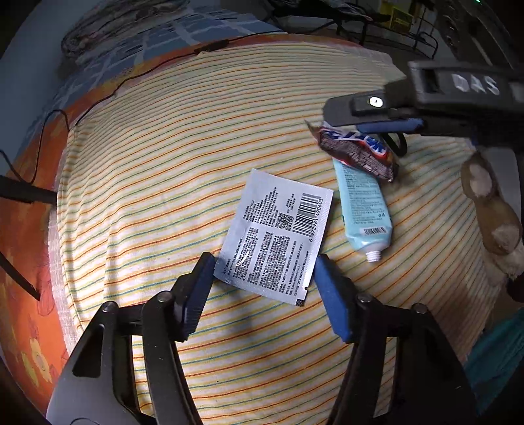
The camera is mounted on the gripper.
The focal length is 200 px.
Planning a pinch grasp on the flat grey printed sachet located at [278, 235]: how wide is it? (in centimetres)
I'd estimate 5.8 centimetres.
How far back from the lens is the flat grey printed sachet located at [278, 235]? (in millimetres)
Somewhere near 125 millimetres.
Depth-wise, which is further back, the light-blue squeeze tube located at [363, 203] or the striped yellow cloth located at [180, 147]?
The striped yellow cloth sits farther back.
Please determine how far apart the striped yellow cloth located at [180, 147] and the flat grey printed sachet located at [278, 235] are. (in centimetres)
It's about 10.7 centimetres.
